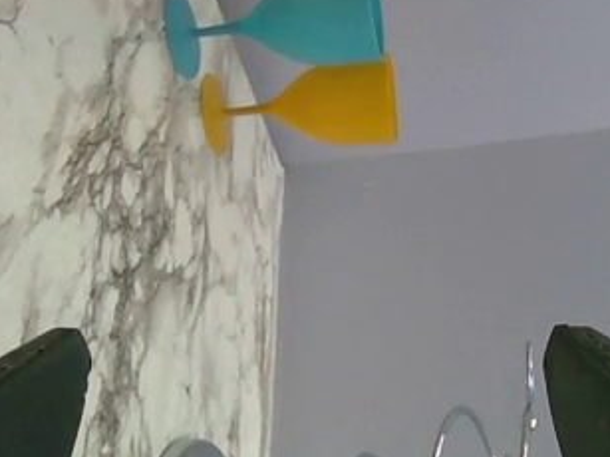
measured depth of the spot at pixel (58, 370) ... 13.5 cm
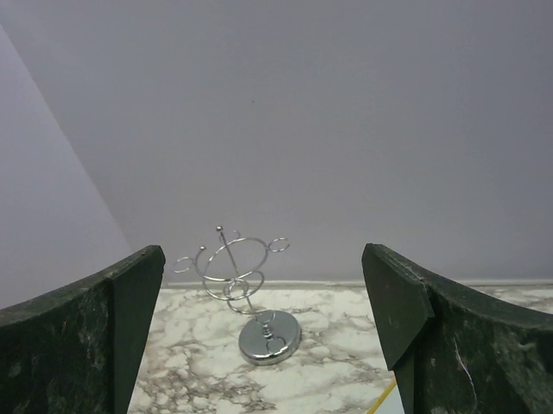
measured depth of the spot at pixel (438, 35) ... 57.6 cm
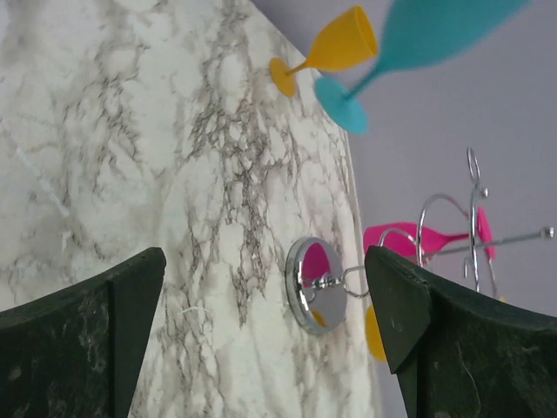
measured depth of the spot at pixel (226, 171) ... 44.3 cm
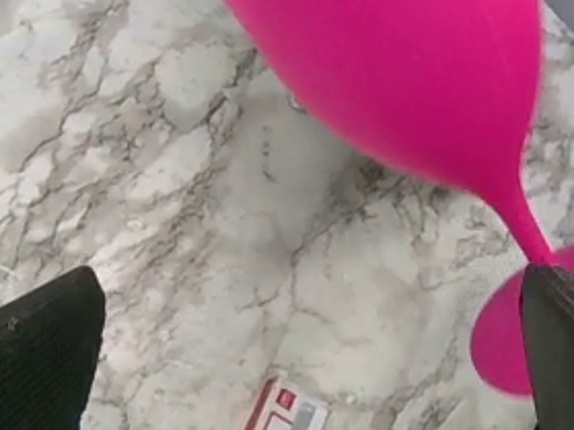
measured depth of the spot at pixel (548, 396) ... 12.9 cm
